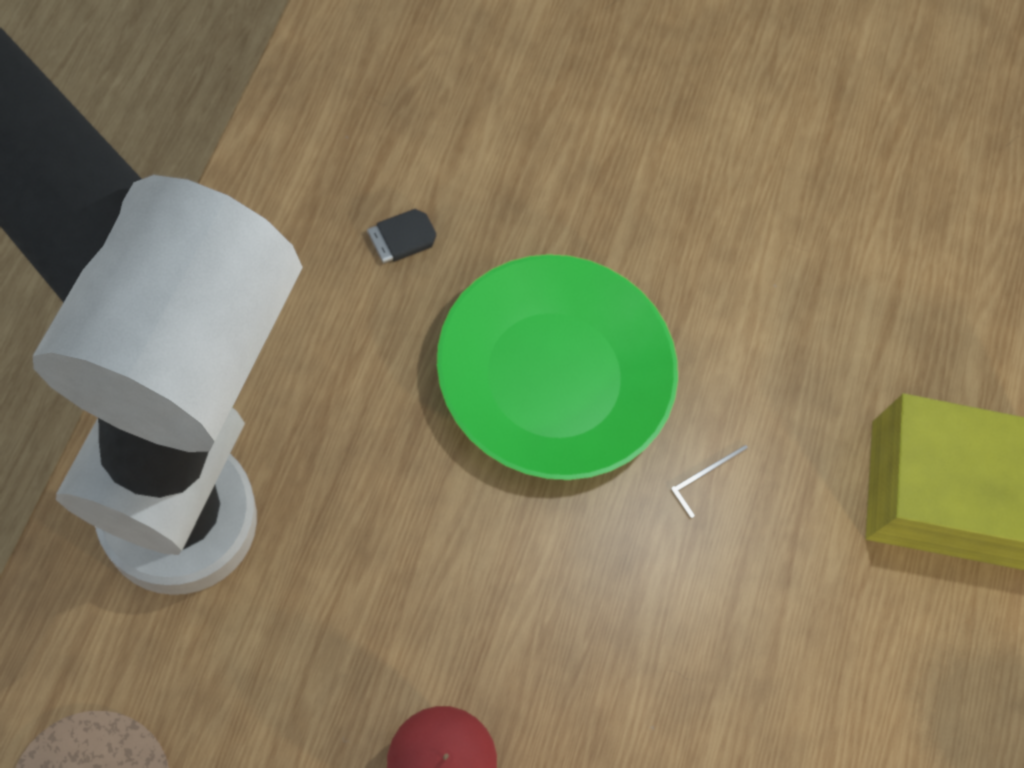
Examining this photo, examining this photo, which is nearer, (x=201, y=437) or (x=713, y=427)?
(x=201, y=437)

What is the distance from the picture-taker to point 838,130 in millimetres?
1007

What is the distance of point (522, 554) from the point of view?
2.798 feet

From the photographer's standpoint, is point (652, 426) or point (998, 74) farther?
point (998, 74)

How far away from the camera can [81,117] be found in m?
0.540

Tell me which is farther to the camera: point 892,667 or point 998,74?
point 998,74

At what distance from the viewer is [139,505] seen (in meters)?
0.675

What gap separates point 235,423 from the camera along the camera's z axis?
2.369 feet

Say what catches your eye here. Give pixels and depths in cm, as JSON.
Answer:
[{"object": "hex key", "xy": [701, 474], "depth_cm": 88.5}]

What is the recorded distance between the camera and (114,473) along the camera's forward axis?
656mm

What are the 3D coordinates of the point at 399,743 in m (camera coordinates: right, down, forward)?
(-0.066, 0.210, 0.753)

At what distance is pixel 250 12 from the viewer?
6.751 ft

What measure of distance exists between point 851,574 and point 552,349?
0.256 metres

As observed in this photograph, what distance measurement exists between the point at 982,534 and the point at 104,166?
0.597m

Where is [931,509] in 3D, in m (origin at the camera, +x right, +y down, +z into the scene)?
(0.272, 0.081, 0.836)

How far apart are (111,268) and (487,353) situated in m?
0.445

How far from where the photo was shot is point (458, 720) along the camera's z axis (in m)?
0.757

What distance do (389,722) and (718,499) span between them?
0.876 ft
